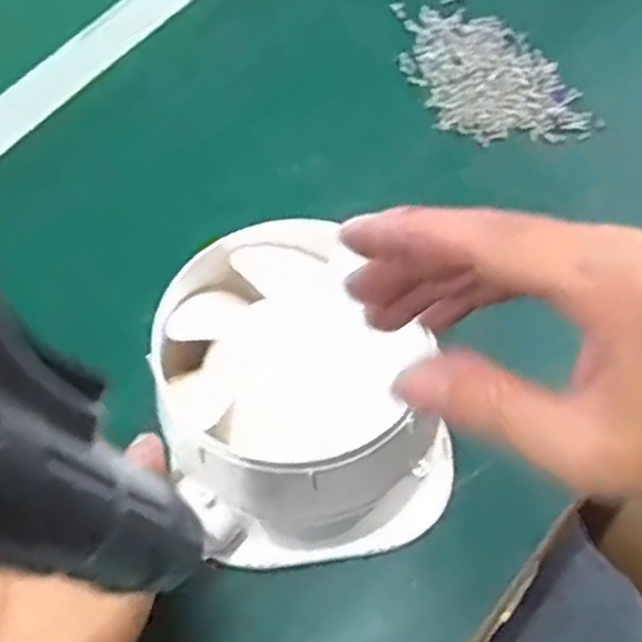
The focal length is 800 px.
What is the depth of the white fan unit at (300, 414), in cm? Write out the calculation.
Edge pixels: (300, 218), (300, 566)
Physical span: about 16.0 cm
Span in the image = 566 - 218 = 348 px
Depth = focal length * physical span / span in the image = 800 * 16.0 / 348 = 36.8 cm
